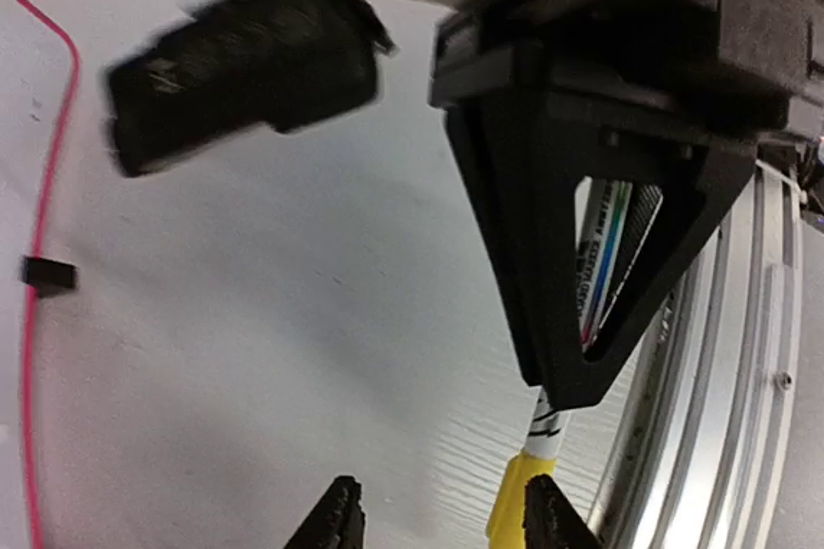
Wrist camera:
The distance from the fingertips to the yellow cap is 5 cm.
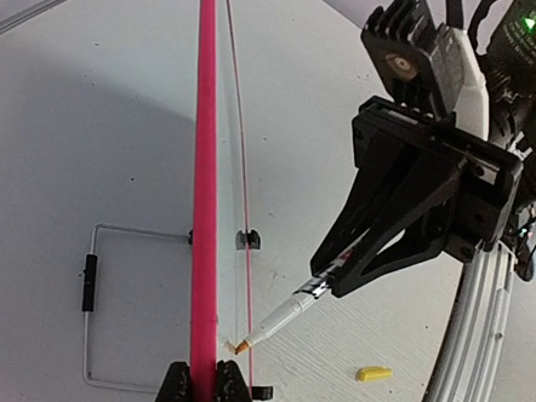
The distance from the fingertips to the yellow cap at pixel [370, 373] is 39 cm.
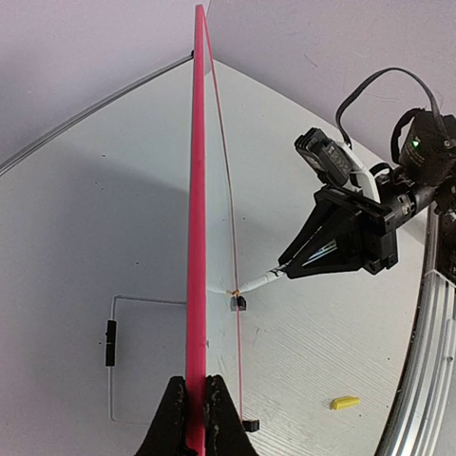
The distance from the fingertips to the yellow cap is 38 cm.
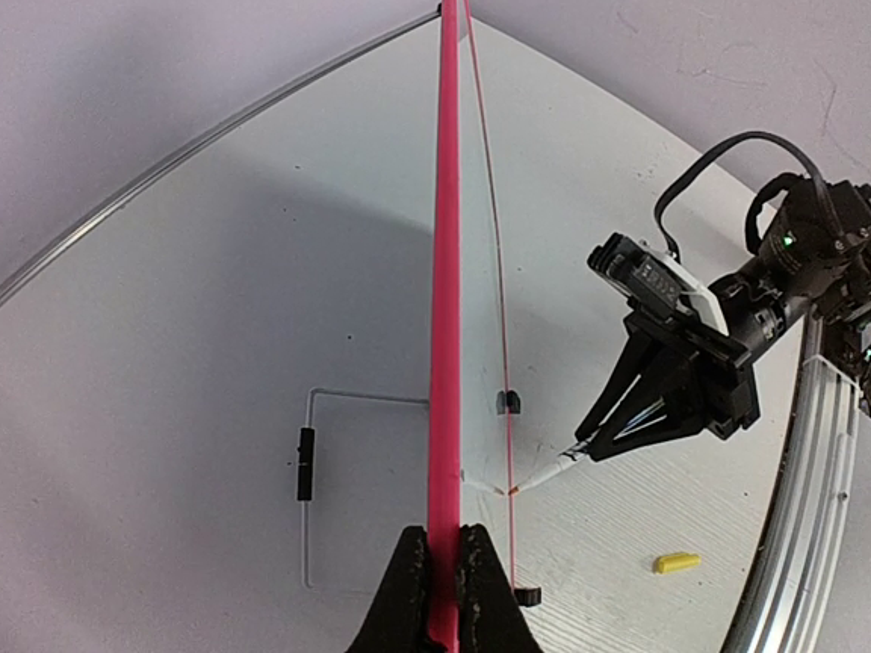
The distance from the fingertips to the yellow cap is 39 cm.
